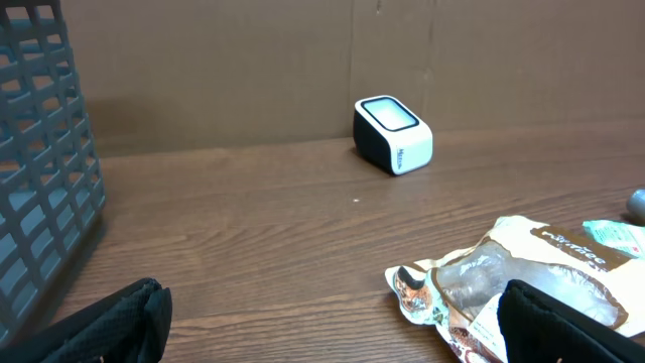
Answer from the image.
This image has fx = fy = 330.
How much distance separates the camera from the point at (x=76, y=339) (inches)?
about 2.5 inches

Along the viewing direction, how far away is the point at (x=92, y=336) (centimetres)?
about 6.6 centimetres

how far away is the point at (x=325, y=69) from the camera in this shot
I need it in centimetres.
about 56.7 centimetres

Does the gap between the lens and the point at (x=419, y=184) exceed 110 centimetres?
no

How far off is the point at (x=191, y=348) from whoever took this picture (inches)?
about 10.3 inches

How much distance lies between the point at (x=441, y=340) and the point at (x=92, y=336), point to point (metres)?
about 0.265 metres

